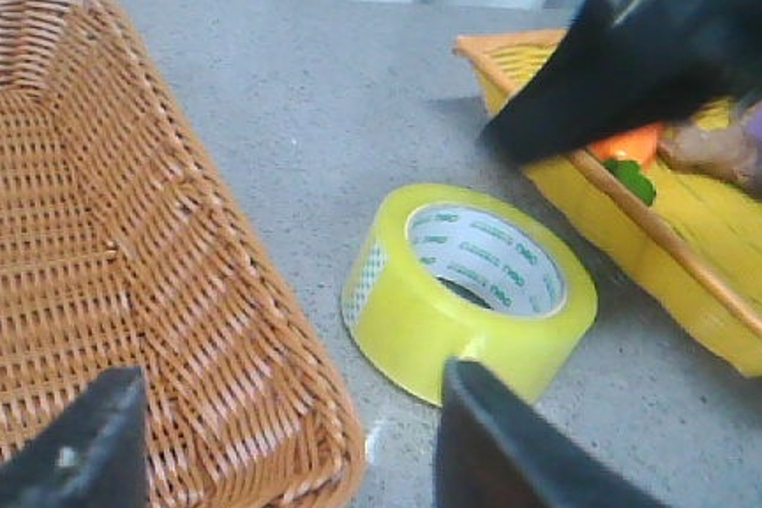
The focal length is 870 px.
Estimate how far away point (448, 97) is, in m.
0.611
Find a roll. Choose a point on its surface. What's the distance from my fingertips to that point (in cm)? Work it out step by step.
Where the fingertips would meet: at (287, 466), depth ≈ 11.6 cm
Roll: at (463, 276), depth ≈ 46.0 cm
Ahead = object depth - fingertip depth = 46.0 - 11.6 = 34.4 cm
Right of the fingertips ≈ 9.2 cm
Down from the fingertips ≈ -0.3 cm
Straight-line distance = √(ahead² + right² + down²) = √(34.4² + 9.2² + (-0.3)²) = 35.6 cm
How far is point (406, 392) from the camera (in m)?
0.398
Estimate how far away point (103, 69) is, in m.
0.432
